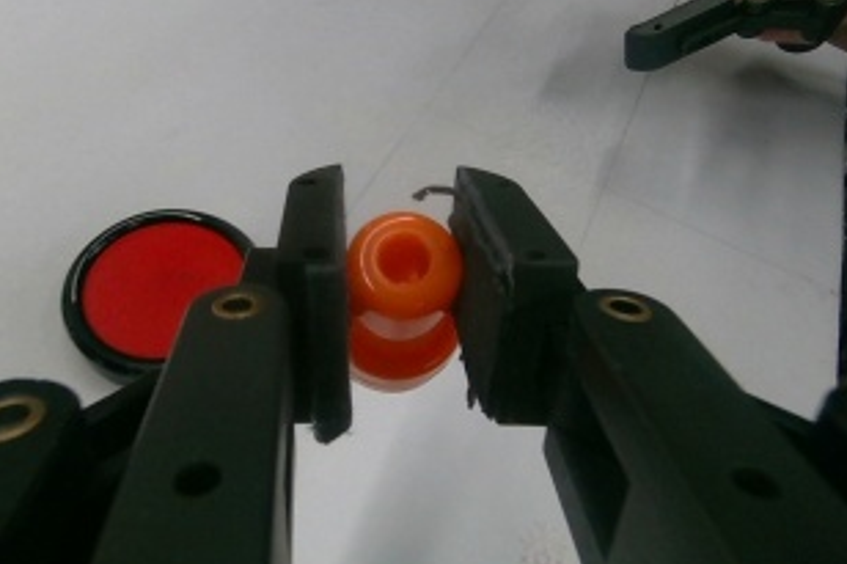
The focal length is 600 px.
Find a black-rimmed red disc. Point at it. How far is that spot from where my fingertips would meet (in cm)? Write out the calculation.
Where the fingertips would meet: at (384, 249), depth ≈ 10.8 cm
Black-rimmed red disc: at (169, 254), depth ≈ 21.3 cm
Ahead = object depth - fingertip depth = 21.3 - 10.8 = 10.5 cm
Right of the fingertips ≈ -7.2 cm
Down from the fingertips ≈ -0.3 cm
Straight-line distance = √(ahead² + right² + down²) = √(10.5² + (-7.2)² + (-0.3)²) = 12.7 cm
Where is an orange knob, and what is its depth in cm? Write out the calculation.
Location: (402, 259)
Opposite edges: (404, 213), (404, 389)
Apparent span = 389 - 213 = 176 px
True span ≈ 3.2 cm
Depth = focal length · true span / apparent span = 600 · 3.2 / 176 = 10.9 cm
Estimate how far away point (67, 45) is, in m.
0.286
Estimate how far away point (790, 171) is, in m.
0.296
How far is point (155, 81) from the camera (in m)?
0.280
